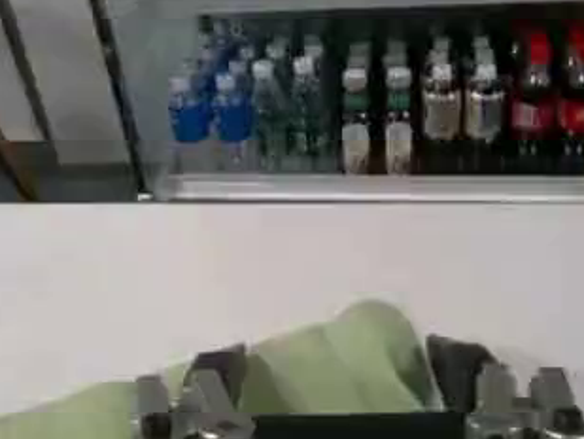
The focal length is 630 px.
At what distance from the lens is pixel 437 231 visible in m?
0.282

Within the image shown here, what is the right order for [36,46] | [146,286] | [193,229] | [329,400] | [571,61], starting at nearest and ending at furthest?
[329,400], [146,286], [193,229], [571,61], [36,46]

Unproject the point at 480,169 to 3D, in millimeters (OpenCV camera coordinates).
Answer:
(324, -85, 1057)

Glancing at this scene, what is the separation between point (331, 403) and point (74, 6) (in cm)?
170.5

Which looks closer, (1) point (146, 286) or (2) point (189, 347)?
(2) point (189, 347)

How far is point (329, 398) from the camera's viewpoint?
8.33 inches

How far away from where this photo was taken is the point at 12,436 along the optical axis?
0.214 meters

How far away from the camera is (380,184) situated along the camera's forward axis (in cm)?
107.6

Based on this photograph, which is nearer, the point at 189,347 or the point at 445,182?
the point at 189,347

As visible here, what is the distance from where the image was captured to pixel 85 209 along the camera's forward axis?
333 mm

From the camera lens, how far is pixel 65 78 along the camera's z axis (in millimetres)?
1811

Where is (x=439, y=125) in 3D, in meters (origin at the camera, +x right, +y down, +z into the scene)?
(0.246, -0.155, 1.034)

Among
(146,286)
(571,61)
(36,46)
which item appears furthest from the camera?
(36,46)

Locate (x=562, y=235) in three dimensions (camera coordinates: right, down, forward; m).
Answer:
(0.119, 0.007, 0.270)

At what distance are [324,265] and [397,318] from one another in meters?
0.048

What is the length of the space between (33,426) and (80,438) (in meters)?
0.019

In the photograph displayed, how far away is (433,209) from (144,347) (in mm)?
147

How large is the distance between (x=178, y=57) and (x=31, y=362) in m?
0.972

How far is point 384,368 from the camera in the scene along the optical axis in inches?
8.50

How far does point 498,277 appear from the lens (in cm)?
25.1

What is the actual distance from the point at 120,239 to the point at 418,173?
84.5cm

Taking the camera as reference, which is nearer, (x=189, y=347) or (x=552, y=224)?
(x=189, y=347)

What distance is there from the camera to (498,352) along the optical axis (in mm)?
218
